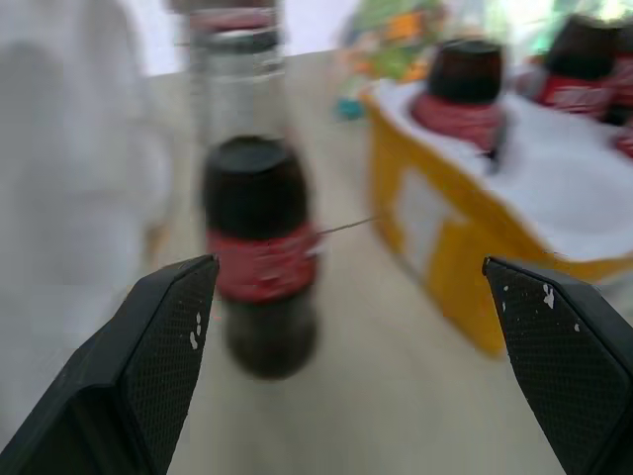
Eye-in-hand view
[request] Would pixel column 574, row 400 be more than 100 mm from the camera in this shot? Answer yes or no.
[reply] no
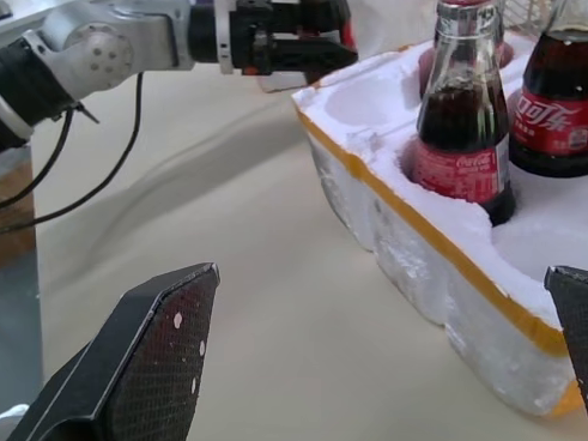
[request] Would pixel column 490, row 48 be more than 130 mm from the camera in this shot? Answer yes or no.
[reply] yes
